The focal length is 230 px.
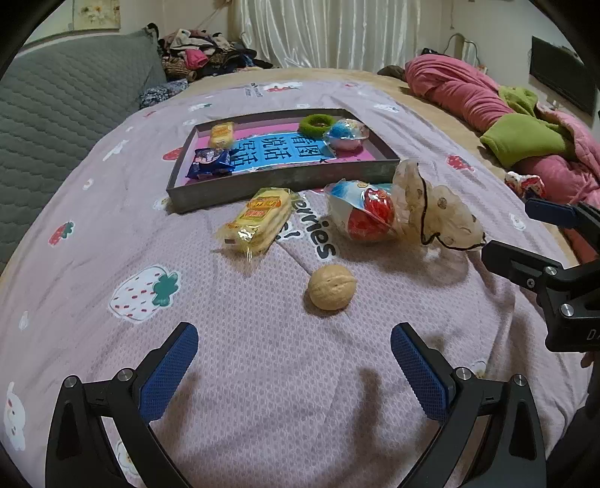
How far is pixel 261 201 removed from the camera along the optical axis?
225mm

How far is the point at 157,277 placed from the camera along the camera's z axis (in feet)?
0.622

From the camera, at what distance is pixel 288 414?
11.8cm

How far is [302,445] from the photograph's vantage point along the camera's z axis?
10.4cm

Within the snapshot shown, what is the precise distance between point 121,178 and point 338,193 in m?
0.382

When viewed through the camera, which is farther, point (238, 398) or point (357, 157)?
point (357, 157)

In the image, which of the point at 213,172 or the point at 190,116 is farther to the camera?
the point at 190,116

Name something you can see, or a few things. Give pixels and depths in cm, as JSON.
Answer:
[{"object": "walnut", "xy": [332, 287], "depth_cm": 15.5}, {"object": "pink strawberry-print bedspread", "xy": [262, 394], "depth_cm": 12.7}]

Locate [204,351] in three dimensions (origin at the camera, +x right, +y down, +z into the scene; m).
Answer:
(-0.066, 0.067, 0.148)

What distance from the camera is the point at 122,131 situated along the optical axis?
0.476 metres

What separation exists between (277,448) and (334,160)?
337 millimetres

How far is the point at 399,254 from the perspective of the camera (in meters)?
0.194

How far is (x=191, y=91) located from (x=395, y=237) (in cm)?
123.4

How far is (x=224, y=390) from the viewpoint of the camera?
128 millimetres

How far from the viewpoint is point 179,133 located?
1.341 feet

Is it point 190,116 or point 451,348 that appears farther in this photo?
point 190,116

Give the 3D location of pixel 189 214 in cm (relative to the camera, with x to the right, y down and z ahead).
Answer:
(-12.6, -5.1, 25.2)

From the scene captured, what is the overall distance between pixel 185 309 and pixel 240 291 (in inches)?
1.94
